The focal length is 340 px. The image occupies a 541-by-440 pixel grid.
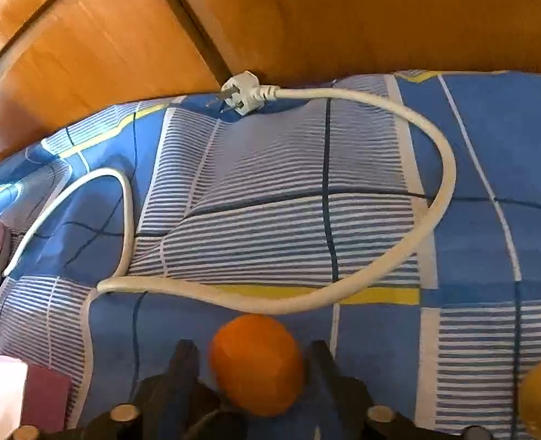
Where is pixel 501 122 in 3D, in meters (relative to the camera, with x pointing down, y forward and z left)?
(-0.057, 0.149, -0.128)

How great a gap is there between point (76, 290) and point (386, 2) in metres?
0.264

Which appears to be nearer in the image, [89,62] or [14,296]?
[14,296]

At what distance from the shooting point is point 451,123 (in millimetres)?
161

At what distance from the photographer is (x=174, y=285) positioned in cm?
13.1

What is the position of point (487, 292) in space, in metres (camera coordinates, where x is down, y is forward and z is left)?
(0.025, 0.108, -0.083)

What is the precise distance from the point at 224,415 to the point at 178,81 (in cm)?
24.7

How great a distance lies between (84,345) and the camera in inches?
6.22

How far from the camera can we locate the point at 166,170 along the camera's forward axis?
0.217 meters

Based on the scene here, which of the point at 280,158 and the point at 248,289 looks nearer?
the point at 248,289

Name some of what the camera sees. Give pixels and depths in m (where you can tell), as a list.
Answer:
- white power cable (440,206)
- round orange tangerine (257,364): 0.105 m

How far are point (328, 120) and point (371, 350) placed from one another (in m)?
0.122

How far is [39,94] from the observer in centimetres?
27.0

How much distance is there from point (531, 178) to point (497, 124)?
0.130 feet

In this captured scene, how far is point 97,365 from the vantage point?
154 millimetres

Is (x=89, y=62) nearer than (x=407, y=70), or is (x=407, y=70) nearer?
(x=407, y=70)

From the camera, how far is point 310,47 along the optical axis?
21.8 centimetres

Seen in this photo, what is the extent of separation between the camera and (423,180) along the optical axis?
0.145m
